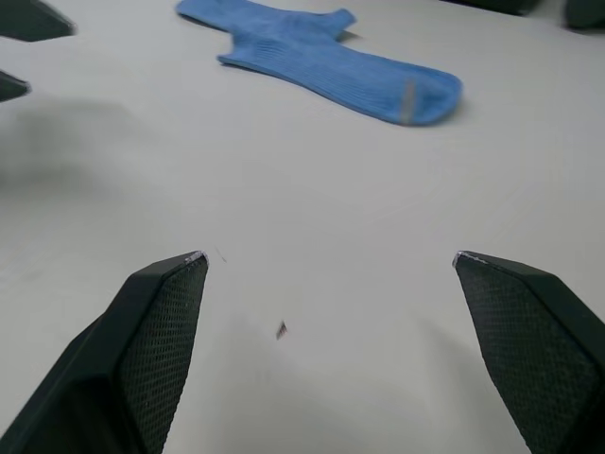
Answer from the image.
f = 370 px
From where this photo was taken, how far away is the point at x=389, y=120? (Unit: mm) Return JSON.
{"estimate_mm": 264}
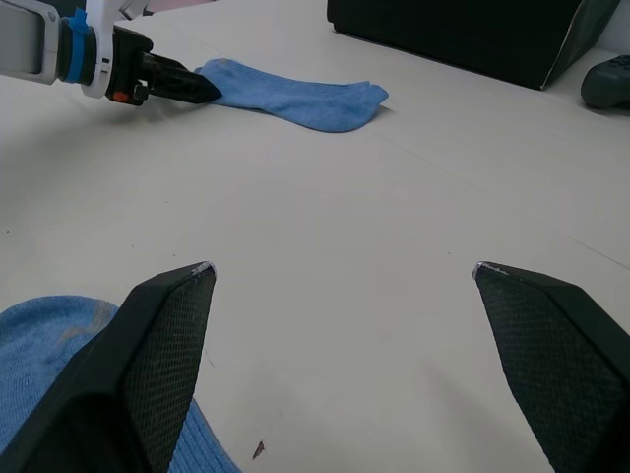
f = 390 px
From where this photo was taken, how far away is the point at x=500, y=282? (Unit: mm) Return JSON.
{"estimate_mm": 91}
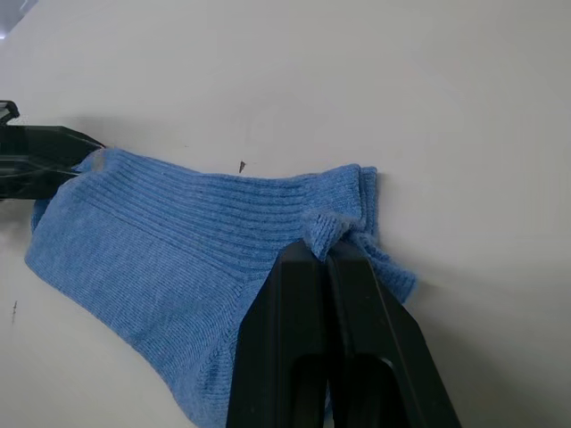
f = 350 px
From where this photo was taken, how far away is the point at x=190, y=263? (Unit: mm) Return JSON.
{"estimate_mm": 134}
